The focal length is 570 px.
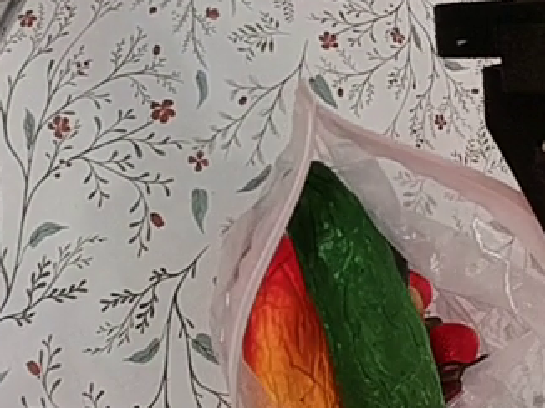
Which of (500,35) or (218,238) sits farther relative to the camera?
(218,238)

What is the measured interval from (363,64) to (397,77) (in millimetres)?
35

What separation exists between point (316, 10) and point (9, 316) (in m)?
0.35

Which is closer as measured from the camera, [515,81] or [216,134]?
[515,81]

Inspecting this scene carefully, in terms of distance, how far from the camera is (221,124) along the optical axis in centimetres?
42.6

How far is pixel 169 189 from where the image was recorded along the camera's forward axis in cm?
40.1

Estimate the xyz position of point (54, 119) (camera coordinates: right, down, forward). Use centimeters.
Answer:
(-15.5, -5.8, 38.2)

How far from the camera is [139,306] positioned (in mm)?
374

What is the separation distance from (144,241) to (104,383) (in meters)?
0.10

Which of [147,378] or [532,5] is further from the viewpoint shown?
[147,378]

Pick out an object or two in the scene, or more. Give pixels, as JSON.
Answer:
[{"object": "smooth red-orange pepper", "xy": [291, 372]}]

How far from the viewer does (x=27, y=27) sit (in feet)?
1.28

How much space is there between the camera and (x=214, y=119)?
0.42m

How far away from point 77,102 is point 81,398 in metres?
0.21

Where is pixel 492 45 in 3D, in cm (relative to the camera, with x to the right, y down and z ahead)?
(5.1, -3.6, 12.1)

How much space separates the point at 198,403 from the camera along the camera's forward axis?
1.219 ft

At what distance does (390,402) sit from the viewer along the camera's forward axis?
0.654ft

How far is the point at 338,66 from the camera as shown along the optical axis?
18.82 inches
